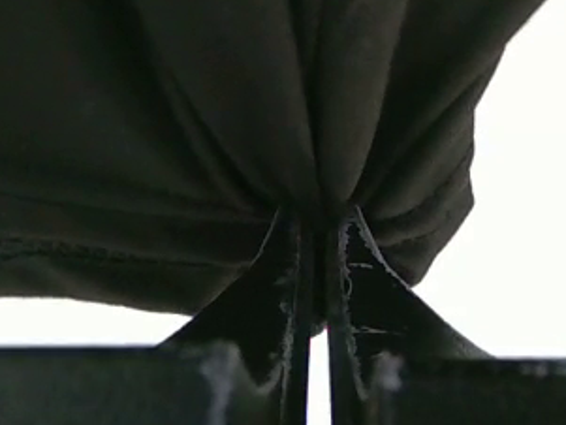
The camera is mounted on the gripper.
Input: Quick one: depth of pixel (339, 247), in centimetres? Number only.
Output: 11.9
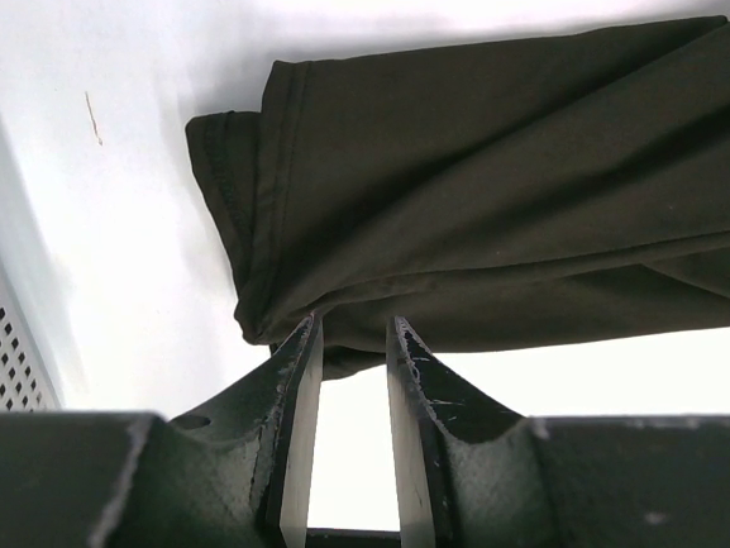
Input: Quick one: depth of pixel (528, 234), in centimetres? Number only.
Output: 25.0
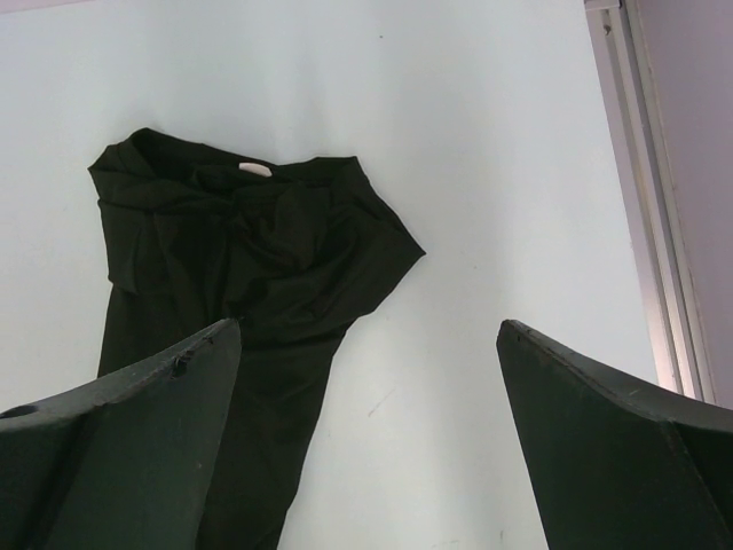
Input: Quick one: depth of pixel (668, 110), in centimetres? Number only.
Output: 42.5
